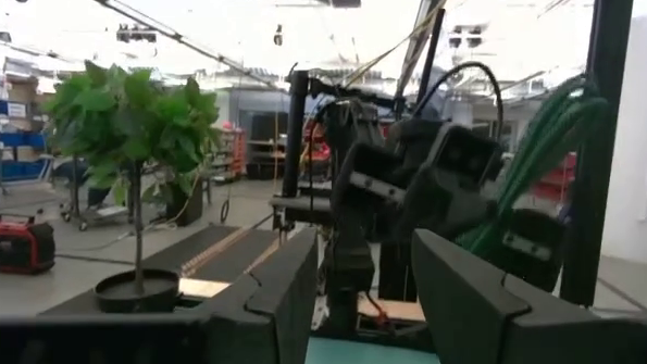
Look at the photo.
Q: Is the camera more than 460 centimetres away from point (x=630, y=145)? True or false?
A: false
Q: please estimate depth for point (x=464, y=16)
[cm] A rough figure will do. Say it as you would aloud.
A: four hundred twenty-four centimetres
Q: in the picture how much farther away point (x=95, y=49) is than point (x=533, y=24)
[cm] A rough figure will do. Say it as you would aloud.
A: one hundred nineteen centimetres
